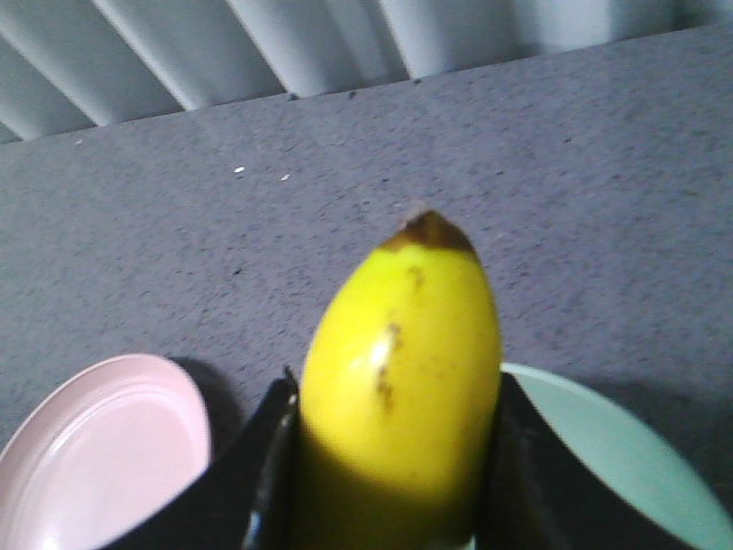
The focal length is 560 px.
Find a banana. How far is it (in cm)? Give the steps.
Location: (401, 380)
Edges: (304, 375), (497, 390)
Size in pixels = √((497 - 304)² + (390 - 375)²) = 194 px
Actual size ≈ 3.2 cm
Distance = focal length · actual size / size in pixels = 560 · 3.2 / 194 = 9.2 cm
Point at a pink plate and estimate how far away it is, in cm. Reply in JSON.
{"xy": [116, 441], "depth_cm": 40.5}
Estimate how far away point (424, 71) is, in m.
0.50
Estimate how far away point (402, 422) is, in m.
0.08
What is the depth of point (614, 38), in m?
0.43
